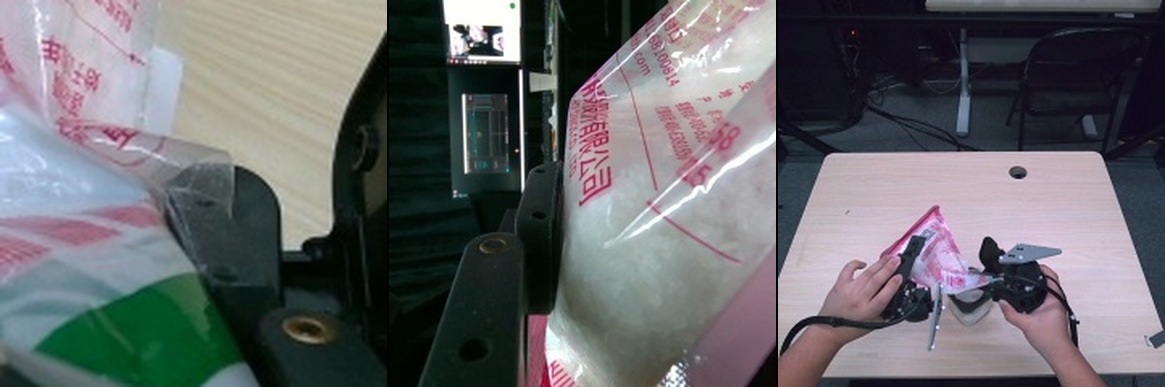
Q1. Let me know whether pixel (241, 355) is farther from the camera than 6 centimetres.
(1) Yes (2) No
A1. 1

Q2. Give me the depth of pixel (200, 96).
(1) 29.2 centimetres (2) 14.8 centimetres (3) 41.0 centimetres (4) 20.7 centimetres
A2. 1

Q3. Pixel (178, 358) vs pixel (181, 129), which is nearer the lens?
(1) pixel (181, 129) (2) pixel (178, 358)
A3. 2

Q4. Let me know the depth of pixel (186, 369).
(1) 6.9 centimetres (2) 24.8 centimetres (3) 3.7 centimetres (4) 13.1 centimetres
A4. 1

Q5. I'm wondering how far pixel (208, 385) is from pixel (186, 369). (in centimetres)
A5. 0.3 centimetres.

